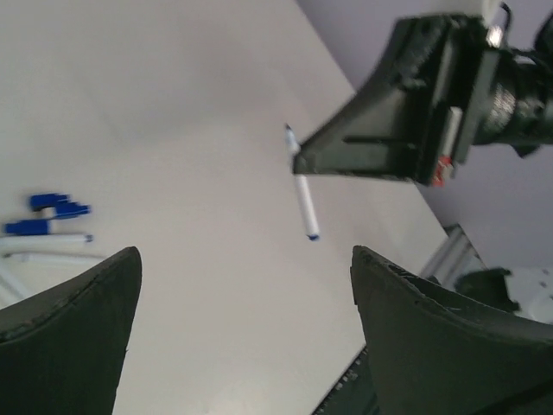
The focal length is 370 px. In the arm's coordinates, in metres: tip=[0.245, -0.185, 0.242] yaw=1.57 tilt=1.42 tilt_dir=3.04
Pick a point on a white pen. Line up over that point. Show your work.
White pen: at (300, 179)
Spot straight below the gripper: (101, 341)
Offset right in the picture ~ 0.067 m
Offset up in the picture ~ 0.082 m
Picture right, in the arm's axes = (cos(yaw), sin(yaw)) = (cos(1.57), sin(1.57)) = (0.001, 1.000)
Picture up, in the arm's axes = (-sin(yaw), cos(yaw)) = (-1.000, 0.001)
Move = offset right * picture right + offset up * picture up = 0.067 * (0.001, 1.000) + 0.082 * (-1.000, 0.001) = (-0.082, 0.067) m
New position = tip + move = (0.245, -0.185) + (-0.082, 0.067) = (0.163, -0.118) m
Length of the move = sqrt((-0.082)**2 + 0.067**2) = 0.106 m
Already lined up (within 0.02 m)? 0.106 >= 0.02, so no
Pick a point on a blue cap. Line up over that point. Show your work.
Blue cap: at (30, 226)
Spot straight below the gripper: (101, 341)
Offset right in the picture ~ -0.079 m
Offset up in the picture ~ 0.086 m
Picture right, in the arm's axes = (cos(yaw), sin(yaw)) = (cos(1.57), sin(1.57)) = (0.001, 1.000)
Picture up, in the arm's axes = (-sin(yaw), cos(yaw)) = (-1.000, 0.001)
Move = offset right * picture right + offset up * picture up = -0.079 * (0.001, 1.000) + 0.086 * (-1.000, 0.001) = (-0.086, -0.079) m
New position = tip + move = (0.245, -0.185) + (-0.086, -0.079) = (0.159, -0.264) m
Length of the move = sqrt((-0.086)**2 + (-0.079)**2) = 0.117 m
Already lined up (within 0.02 m)? 0.117 >= 0.02, so no
